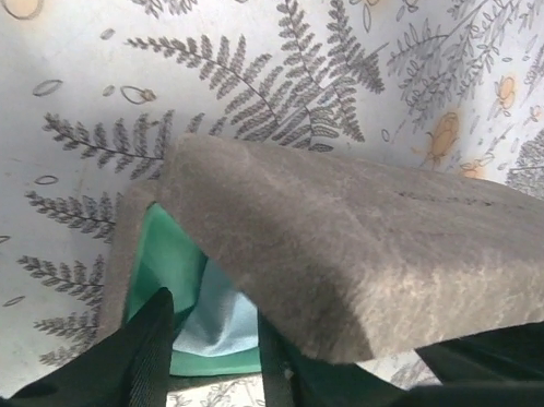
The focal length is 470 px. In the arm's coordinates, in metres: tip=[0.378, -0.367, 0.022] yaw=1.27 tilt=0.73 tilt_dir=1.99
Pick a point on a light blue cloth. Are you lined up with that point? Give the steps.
Light blue cloth: at (219, 333)
Spot straight below the gripper: (216, 296)
Offset right in the picture ≈ -0.001 m
Offset up in the picture ≈ -0.012 m
Picture right, in the arm's axes = (cos(yaw), sin(yaw)) = (cos(1.27), sin(1.27)) = (0.296, 0.955)
Picture up, in the arm's axes = (-sin(yaw), cos(yaw)) = (-0.955, 0.296)
Move = offset right * picture right + offset up * picture up = -0.001 * (0.296, 0.955) + (-0.012) * (-0.955, 0.296) = (0.011, -0.005) m
Target = tip + move = (0.378, -0.367) + (0.011, -0.005) = (0.389, -0.372) m
Length of the move = sqrt(0.011^2 + (-0.005)^2) = 0.012 m
Lined up (within 0.02 m)? 0.012 < 0.02, so yes
